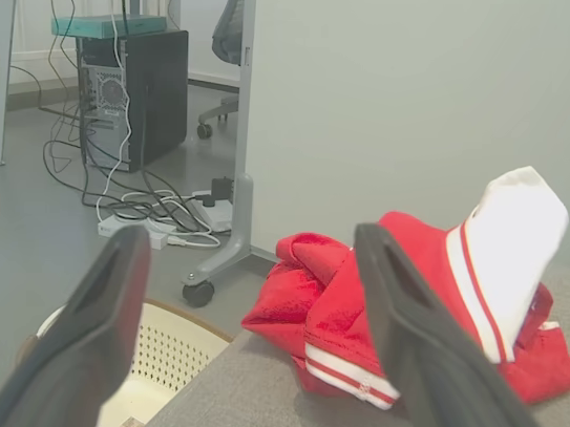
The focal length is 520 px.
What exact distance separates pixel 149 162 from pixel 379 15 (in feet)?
3.695

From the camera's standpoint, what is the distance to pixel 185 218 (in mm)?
1389

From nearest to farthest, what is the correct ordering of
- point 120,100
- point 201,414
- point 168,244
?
point 201,414 < point 168,244 < point 120,100

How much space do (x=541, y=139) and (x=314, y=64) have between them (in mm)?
375

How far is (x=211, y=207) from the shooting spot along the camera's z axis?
1423 mm

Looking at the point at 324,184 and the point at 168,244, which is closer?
the point at 324,184

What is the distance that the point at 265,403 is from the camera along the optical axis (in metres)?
0.337

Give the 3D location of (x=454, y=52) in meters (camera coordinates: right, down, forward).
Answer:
(0.255, -0.243, 0.778)

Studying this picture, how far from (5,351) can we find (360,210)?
66.2cm

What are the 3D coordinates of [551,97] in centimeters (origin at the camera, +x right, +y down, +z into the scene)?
(37.9, -16.6, 74.0)

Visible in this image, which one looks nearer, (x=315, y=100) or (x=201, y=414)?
(x=201, y=414)

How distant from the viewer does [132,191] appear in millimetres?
1524

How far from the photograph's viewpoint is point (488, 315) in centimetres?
30.2

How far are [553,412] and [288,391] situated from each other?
0.530 feet

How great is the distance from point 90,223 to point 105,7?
1177 millimetres

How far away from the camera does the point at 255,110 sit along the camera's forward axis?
3.203 feet

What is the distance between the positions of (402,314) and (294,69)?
0.869 meters

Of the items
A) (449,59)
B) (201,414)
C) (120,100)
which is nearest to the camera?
(201,414)

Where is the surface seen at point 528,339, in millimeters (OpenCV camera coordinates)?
(170, 88, 379)

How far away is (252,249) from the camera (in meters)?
1.126

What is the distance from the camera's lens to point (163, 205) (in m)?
1.437

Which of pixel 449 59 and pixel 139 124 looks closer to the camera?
pixel 449 59

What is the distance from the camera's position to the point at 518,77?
750 mm
